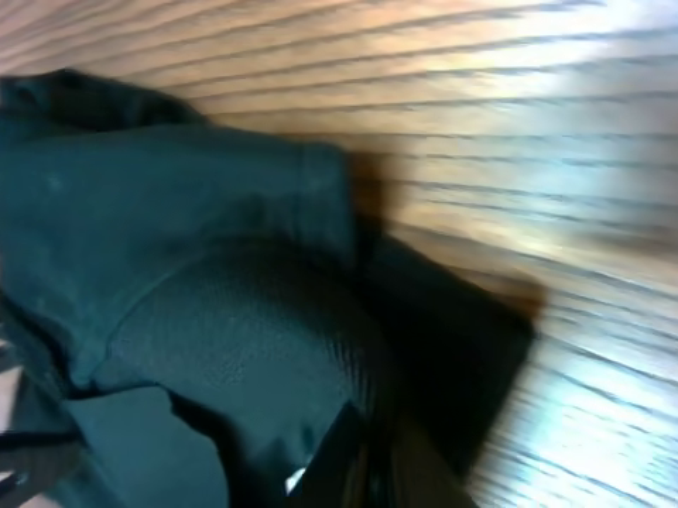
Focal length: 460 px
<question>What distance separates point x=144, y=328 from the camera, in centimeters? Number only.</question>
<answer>14.5</answer>
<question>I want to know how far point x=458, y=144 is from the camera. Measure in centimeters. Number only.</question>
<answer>12.6</answer>
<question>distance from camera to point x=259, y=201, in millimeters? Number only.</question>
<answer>138</answer>
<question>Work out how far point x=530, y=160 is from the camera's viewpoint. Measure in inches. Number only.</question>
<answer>4.6</answer>
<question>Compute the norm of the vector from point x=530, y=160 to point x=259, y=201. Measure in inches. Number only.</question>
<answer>3.0</answer>
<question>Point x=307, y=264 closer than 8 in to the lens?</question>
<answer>Yes</answer>
